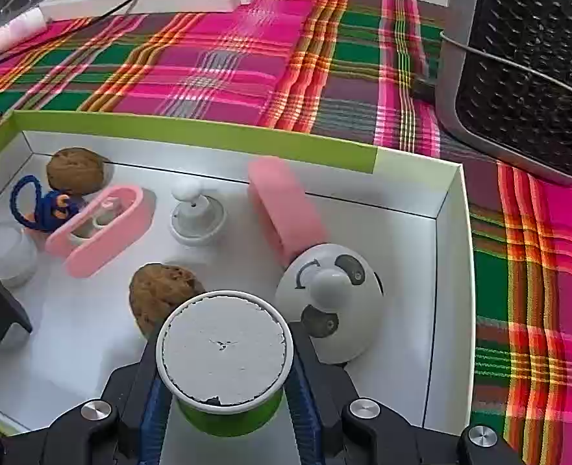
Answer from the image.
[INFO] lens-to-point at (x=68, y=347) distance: 0.138 metres
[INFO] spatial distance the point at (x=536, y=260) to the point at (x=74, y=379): 0.213 metres
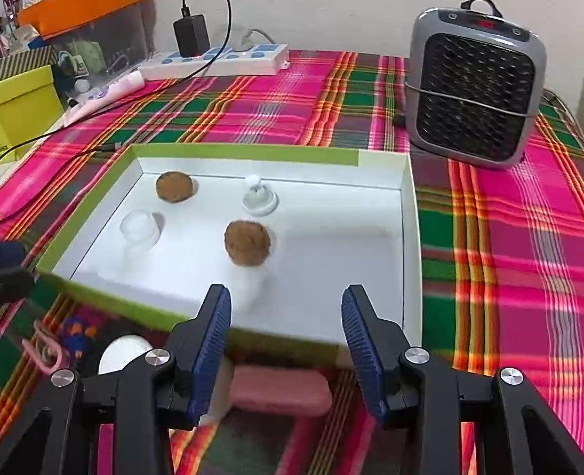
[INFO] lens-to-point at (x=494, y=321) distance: 0.170 metres
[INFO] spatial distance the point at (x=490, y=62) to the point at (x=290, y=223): 0.198 metres
